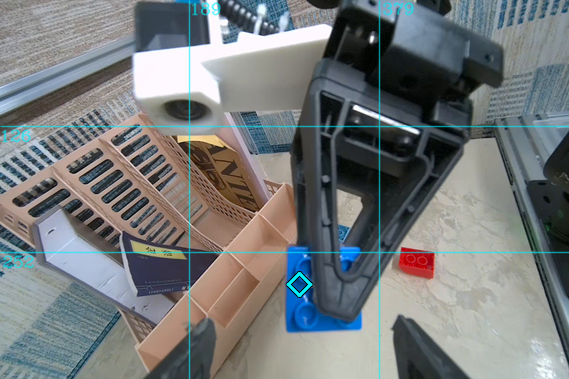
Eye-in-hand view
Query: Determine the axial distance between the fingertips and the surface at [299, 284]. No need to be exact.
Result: Approx. 1cm.
